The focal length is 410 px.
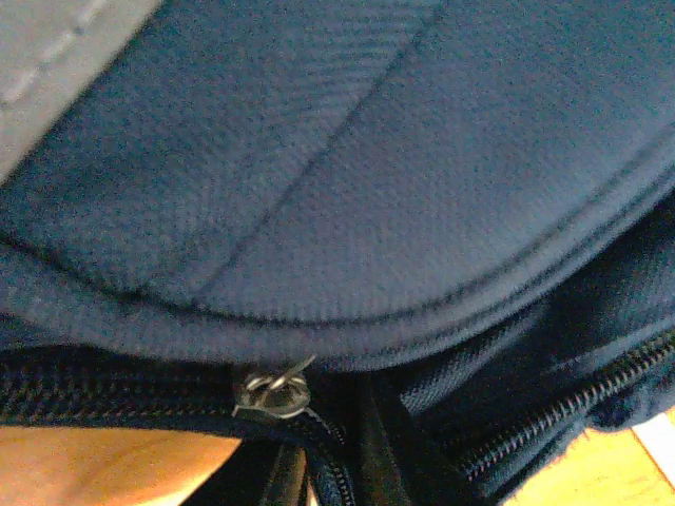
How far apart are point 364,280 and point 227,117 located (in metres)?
0.040

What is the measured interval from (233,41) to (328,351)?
0.194 ft

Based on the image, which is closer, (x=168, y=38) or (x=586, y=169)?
(x=168, y=38)

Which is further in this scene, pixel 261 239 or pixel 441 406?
pixel 441 406

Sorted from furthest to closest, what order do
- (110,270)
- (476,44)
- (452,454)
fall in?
(452,454) > (476,44) > (110,270)

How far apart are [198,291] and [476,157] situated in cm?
6.4

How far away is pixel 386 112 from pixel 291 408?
62 millimetres

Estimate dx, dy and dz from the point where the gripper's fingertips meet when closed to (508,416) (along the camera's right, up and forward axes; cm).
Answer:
(5.0, -1.2, 2.2)

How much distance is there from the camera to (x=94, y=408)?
3.05 inches

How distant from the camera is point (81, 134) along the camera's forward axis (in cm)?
6.9

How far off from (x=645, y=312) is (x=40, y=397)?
0.149 metres

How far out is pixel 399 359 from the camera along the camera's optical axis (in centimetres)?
8.8

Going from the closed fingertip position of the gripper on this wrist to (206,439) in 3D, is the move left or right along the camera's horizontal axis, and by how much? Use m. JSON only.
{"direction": "left", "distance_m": 0.033}

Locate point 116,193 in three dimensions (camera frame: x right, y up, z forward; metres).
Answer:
(-0.037, 0.011, 0.070)

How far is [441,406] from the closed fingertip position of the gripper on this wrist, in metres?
0.032

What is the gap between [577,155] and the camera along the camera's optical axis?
99mm

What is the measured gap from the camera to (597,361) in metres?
0.119

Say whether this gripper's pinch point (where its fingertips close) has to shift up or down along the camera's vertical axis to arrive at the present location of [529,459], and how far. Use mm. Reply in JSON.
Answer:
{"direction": "down", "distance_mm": 27}

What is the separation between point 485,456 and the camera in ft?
0.360

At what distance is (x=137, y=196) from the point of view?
0.070 m

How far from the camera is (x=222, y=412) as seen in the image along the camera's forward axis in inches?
3.28

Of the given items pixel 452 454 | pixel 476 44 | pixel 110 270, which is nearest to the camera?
pixel 110 270

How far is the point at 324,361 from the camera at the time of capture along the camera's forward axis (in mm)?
80

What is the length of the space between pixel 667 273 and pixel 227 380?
12.3cm

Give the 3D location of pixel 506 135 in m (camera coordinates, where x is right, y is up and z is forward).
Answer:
(0.039, 0.027, 0.093)

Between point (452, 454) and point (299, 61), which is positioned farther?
point (452, 454)

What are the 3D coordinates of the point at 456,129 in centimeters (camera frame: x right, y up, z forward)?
(2.7, 2.7, 8.9)
